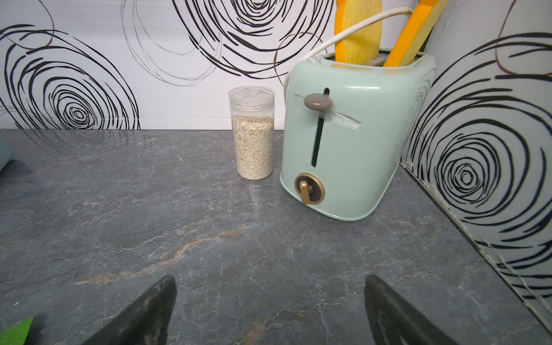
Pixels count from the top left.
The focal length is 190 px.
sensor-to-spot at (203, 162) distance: 35.5 cm
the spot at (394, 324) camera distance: 7.4 cm
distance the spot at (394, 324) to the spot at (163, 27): 54.4 cm
